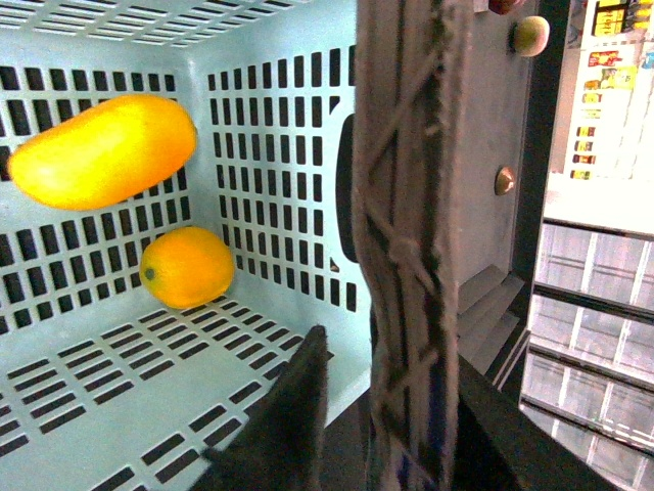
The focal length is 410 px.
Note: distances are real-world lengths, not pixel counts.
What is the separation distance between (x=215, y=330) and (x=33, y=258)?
13.7 centimetres

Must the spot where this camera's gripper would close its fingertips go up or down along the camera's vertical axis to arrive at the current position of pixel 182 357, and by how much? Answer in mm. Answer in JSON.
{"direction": "down", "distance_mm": 60}

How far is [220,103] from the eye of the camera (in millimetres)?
332

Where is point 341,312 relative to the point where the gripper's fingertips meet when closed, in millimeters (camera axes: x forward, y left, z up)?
(225, -2, -31)

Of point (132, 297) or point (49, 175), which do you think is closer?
point (49, 175)

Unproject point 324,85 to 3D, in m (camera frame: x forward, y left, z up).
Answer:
(0.274, 0.002, 0.111)

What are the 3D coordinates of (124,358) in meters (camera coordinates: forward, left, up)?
(0.294, 0.147, -0.078)

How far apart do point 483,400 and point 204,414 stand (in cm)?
22.5

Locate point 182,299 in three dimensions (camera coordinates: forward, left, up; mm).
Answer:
(330, 117, -39)

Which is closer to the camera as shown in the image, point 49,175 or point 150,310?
point 49,175

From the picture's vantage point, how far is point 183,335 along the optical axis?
1.058 ft

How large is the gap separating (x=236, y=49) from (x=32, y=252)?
20.3cm

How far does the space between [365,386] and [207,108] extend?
25.5 cm

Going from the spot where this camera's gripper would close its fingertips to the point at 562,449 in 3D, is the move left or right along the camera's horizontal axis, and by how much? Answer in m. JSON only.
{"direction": "right", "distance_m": 0.025}

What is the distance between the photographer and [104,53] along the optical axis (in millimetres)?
280

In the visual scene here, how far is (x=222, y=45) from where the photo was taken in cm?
30.4

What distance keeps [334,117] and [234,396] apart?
0.199 meters

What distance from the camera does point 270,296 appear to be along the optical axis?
363 mm

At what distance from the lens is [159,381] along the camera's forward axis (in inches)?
10.90

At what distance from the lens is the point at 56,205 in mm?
249

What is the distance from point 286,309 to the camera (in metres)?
0.353

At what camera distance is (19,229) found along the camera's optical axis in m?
0.267

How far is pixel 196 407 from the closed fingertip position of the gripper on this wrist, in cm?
20.0

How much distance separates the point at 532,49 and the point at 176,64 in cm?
90.1
